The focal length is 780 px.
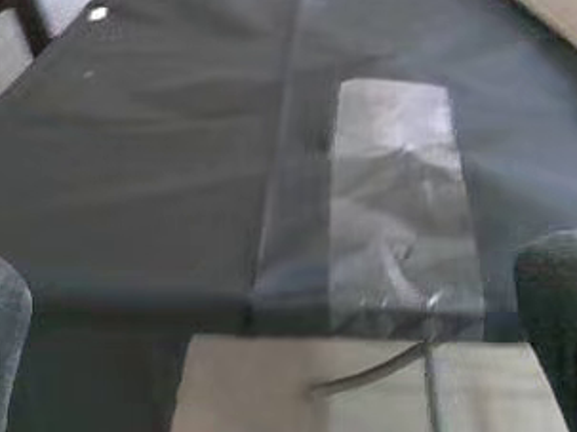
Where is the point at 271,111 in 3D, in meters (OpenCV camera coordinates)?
(-0.011, -0.062, 0.457)

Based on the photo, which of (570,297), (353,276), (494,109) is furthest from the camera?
(494,109)

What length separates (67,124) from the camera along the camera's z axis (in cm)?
47.3

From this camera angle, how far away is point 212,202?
1.260ft

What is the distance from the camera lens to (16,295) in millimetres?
96

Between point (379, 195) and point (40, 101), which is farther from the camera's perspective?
point (40, 101)

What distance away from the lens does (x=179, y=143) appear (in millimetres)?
438

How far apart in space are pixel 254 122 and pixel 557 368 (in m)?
0.36

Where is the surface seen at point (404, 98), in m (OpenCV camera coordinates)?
(0.064, -0.066, 0.442)

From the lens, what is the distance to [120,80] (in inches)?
20.42

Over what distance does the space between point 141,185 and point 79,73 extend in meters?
0.17

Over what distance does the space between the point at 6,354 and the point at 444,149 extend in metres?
0.32

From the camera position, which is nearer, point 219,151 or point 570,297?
point 570,297

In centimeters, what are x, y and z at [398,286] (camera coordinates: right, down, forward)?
(4.3, 2.8, 31.5)

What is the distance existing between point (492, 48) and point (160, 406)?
48.3 centimetres

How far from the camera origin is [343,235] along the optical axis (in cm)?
34.8

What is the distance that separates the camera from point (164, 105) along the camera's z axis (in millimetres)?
481

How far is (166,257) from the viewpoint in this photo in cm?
35.0

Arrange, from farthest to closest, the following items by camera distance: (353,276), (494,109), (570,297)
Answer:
(494,109) > (353,276) > (570,297)

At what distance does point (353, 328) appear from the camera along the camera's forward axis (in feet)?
1.01

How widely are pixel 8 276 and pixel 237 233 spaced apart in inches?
10.43

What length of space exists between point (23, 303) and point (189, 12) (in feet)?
1.79
